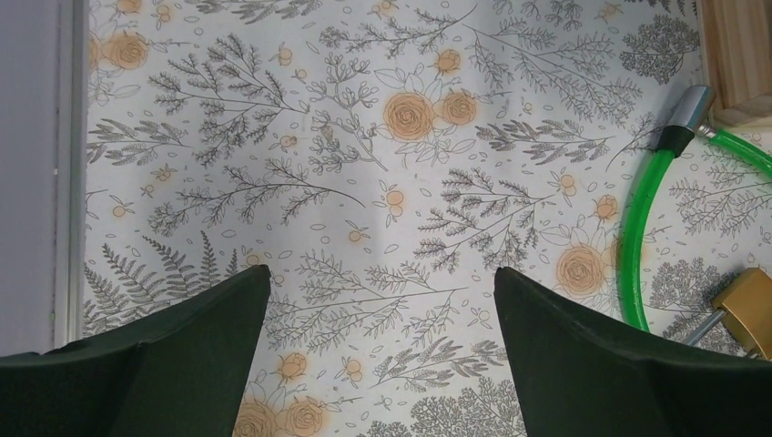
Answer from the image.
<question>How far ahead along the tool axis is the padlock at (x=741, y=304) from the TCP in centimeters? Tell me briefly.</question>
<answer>Looks like 6.1 cm.</answer>
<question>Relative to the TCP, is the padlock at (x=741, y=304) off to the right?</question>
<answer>yes</answer>
